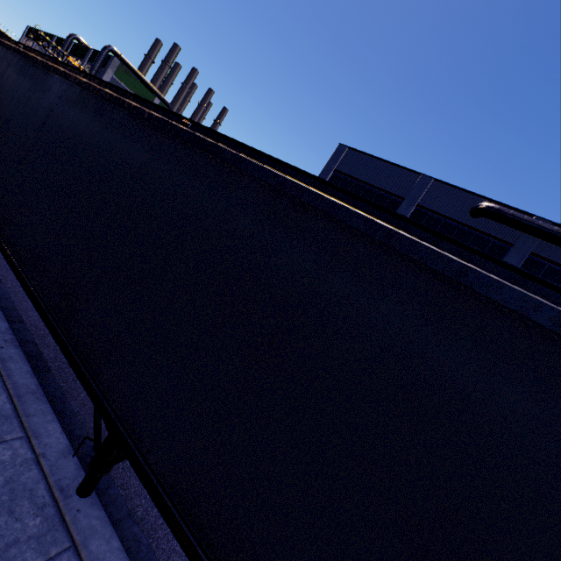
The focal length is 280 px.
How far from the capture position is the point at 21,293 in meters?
5.50

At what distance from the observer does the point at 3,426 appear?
298 cm

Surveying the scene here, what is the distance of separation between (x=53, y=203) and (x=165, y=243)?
2273 mm

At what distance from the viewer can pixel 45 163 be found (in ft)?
13.4

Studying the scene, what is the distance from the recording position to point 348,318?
75.2 inches

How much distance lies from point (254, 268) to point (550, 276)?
23.8 m

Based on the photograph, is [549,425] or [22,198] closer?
[549,425]

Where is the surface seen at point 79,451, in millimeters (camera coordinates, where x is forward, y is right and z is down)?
(3404, -2442, 2080)

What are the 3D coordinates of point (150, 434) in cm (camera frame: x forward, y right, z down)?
(238, -111, 131)

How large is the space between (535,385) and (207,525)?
229cm

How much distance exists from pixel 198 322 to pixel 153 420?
92cm

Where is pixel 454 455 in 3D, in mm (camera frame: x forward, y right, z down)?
(1537, 953, 958)

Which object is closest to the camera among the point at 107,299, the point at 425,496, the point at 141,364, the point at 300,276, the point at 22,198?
the point at 425,496

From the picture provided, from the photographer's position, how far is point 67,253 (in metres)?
3.40

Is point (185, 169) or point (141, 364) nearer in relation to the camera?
point (141, 364)

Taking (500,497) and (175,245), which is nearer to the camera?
(500,497)

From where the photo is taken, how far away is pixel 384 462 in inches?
65.4

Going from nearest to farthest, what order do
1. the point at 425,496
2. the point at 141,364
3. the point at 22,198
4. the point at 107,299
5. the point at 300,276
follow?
the point at 425,496 < the point at 300,276 < the point at 141,364 < the point at 107,299 < the point at 22,198

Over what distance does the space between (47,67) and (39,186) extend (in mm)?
2320

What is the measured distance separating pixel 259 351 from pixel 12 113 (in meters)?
6.36

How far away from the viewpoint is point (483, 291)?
1.62 metres

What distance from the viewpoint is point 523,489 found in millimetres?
1400

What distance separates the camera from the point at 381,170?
23984 millimetres
